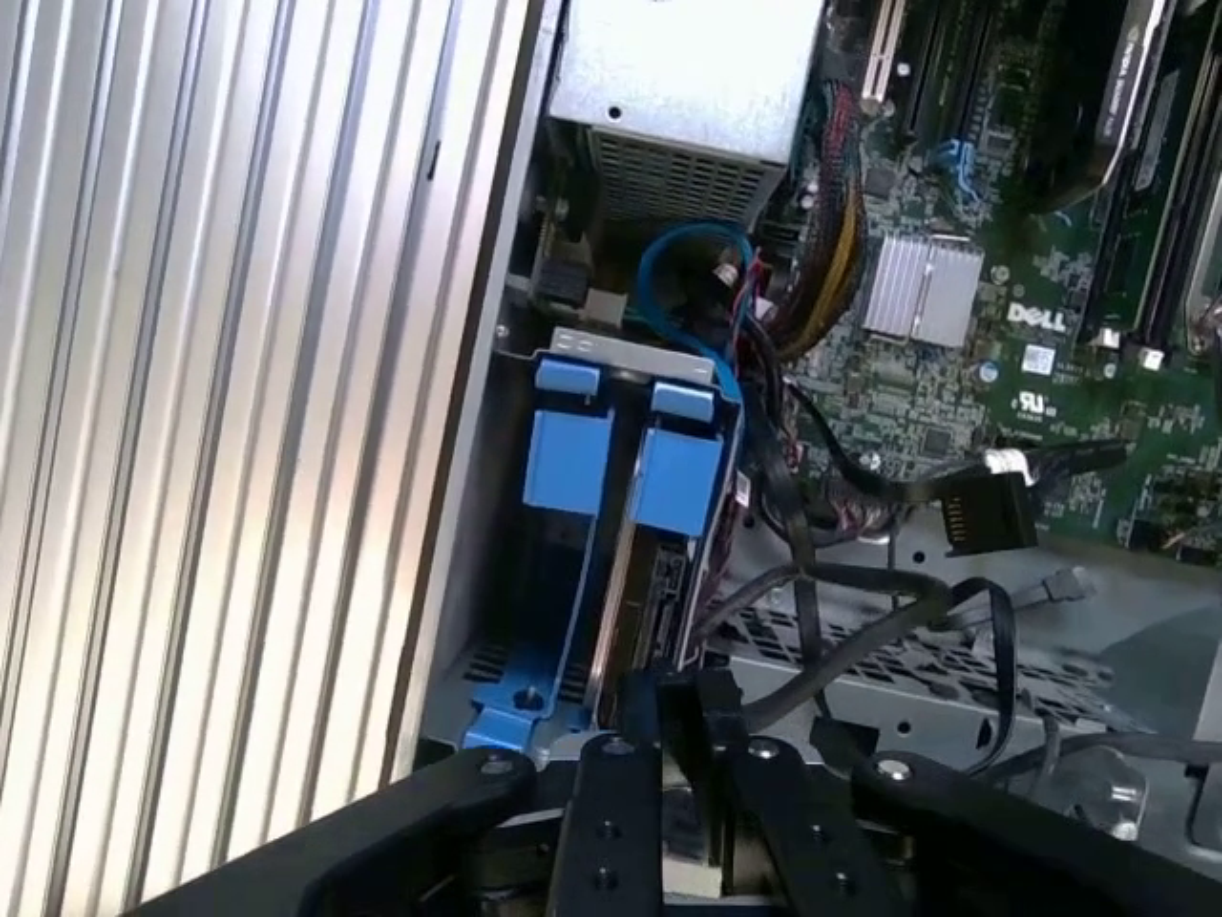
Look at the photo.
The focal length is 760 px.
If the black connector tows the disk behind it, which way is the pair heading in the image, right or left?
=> right
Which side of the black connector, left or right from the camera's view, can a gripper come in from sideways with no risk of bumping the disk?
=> right
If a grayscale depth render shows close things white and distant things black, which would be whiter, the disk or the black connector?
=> the black connector
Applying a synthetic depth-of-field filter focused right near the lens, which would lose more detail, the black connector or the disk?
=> the disk
